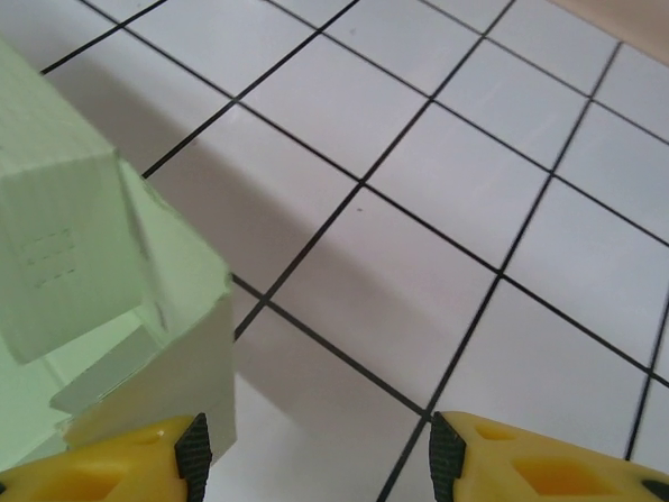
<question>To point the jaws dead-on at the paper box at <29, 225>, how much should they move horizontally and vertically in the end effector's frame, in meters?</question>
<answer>Left: 0.065 meters; up: 0.038 meters.</answer>
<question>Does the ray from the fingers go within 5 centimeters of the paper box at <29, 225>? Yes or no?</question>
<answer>no</answer>
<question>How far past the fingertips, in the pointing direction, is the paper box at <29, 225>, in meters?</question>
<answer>0.026 meters.</answer>
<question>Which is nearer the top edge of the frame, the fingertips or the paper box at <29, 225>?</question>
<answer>The paper box at <29, 225>.</answer>
